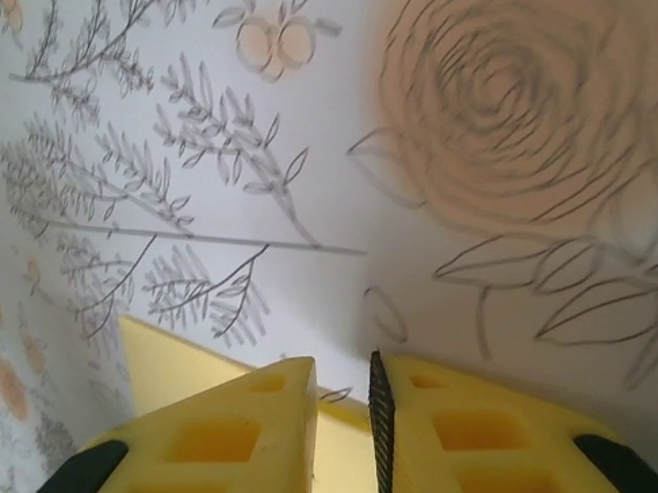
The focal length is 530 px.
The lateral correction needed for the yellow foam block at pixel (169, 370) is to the left.
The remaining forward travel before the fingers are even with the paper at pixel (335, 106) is 0.7 in.
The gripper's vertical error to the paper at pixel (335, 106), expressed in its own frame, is 1.8 in up.
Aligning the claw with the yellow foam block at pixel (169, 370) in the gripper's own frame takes 1.9 in left and 1.4 in down.
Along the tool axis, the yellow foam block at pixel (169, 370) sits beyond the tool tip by 1.5 in.
